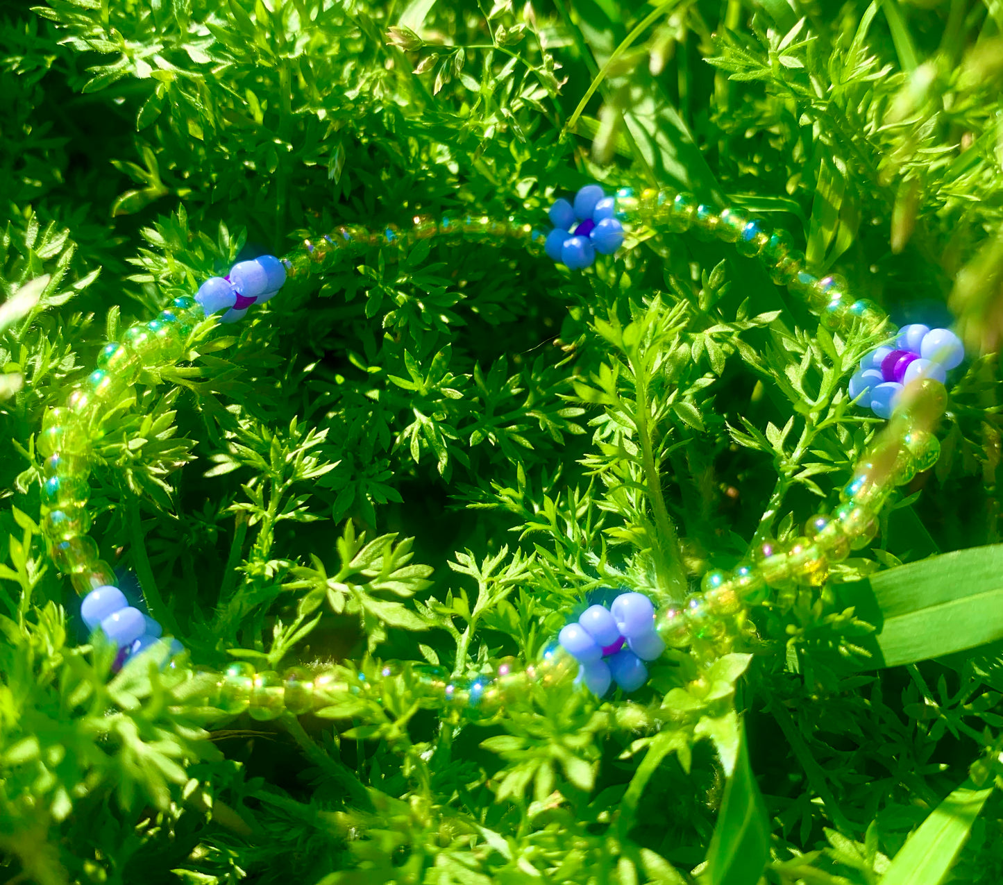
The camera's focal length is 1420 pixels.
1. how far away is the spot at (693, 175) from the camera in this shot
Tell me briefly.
The range from the camera to the spot at (693, 175) is 120 mm.
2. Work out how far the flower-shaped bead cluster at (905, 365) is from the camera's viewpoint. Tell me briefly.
The flower-shaped bead cluster at (905, 365) appears at a camera distance of 107 mm.
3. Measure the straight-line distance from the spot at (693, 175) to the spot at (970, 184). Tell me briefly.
The Euclidean distance from the spot at (693, 175) to the spot at (970, 184) measures 22 mm.
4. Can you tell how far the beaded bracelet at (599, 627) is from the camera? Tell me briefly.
The beaded bracelet at (599, 627) appears at a camera distance of 96 mm.
